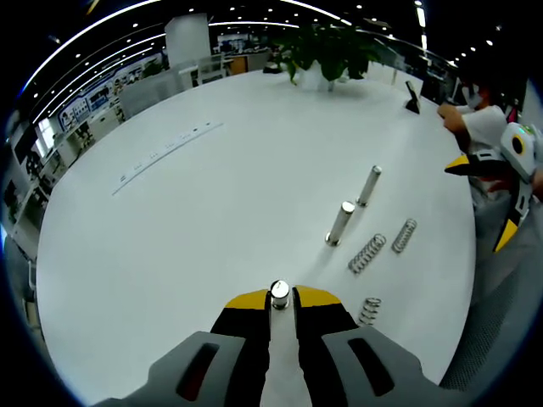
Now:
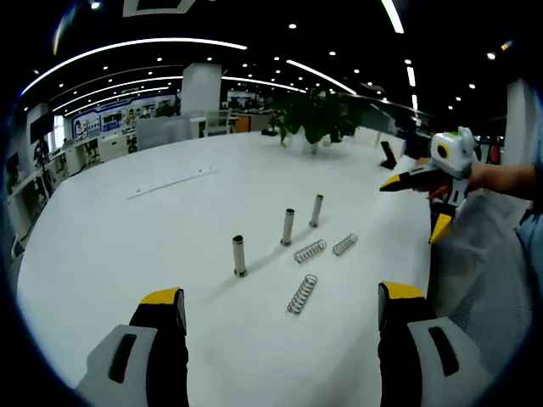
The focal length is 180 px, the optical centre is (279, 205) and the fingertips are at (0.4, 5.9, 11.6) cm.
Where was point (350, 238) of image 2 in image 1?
[409, 226]
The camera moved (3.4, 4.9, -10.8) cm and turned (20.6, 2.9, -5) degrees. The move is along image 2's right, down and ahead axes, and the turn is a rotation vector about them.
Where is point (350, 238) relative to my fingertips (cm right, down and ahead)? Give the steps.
Match in image 1: (409, 226)
Lens distortion: large, but it has little effect on this depth
Corrected for the turn = (409, 226) rotated by (-20.6, -2.9, 5) degrees = (405, 308)
Disparity in y = 308 − 238 = 70 px
Pixels from centre = 308 − 205 = 103 px
Depth = (focal length × move down − pixels from centre × move ahead) ÷ disparity = (180 × 4.9 − 103 × (-10.8)) ÷ 70 = (882 − (-1112.4)) ÷ 70 = 1994.4 ÷ 70 = 28.5 cm
Right of the camera ≈ 12.0 cm
Down from the camera ≈ 5.6 cm
Offset = (right, down, depth) − fingertips = (12.0, 5.6, 28.5) − (0.4, 5.9, 11.6) = (11.6, -0.3, 16.9) cm
If I closed now, would that point be between the fingertips? no
